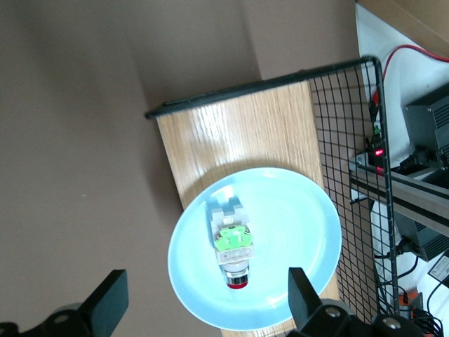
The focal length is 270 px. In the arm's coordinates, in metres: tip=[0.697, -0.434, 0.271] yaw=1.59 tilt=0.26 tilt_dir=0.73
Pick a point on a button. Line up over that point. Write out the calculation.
Button: at (229, 246)
Where the gripper would land: (197, 206)
Gap right in the picture ~ 0.027 m
Gap up in the picture ~ -0.036 m
Picture right, in the arm's axes = (cos(yaw), sin(yaw)) = (cos(1.59), sin(1.59)) = (-0.019, 1.000)
Picture up, in the arm's axes = (-sin(yaw), cos(yaw)) = (-1.000, -0.019)
Move = gap right * picture right + gap up * picture up = 0.027 * (-0.019, 1.000) + (-0.036) * (-1.000, -0.019) = (0.035, 0.028) m
New position = tip + move = (0.697, -0.434) + (0.035, 0.028) = (0.732, -0.406) m
Length of the move = sqrt(0.035**2 + 0.028**2) = 0.045 m
Lined up before the move (within 0.02 m)? 0.045 >= 0.02, so no
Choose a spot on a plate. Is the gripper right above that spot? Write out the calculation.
Plate: at (287, 232)
Where the gripper would land: (197, 206)
Gap right in the picture ~ 0.099 m
Gap up in the picture ~ -0.047 m
Picture right, in the arm's axes = (cos(yaw), sin(yaw)) = (cos(1.59), sin(1.59)) = (-0.019, 1.000)
Picture up, in the arm's axes = (-sin(yaw), cos(yaw)) = (-1.000, -0.019)
Move = gap right * picture right + gap up * picture up = 0.099 * (-0.019, 1.000) + (-0.047) * (-1.000, -0.019) = (0.045, 0.100) m
New position = tip + move = (0.697, -0.434) + (0.045, 0.100) = (0.742, -0.334) m
Length of the move = sqrt(0.045**2 + 0.100**2) = 0.110 m
Lined up (within 0.02 m)? 0.110 >= 0.02, so no
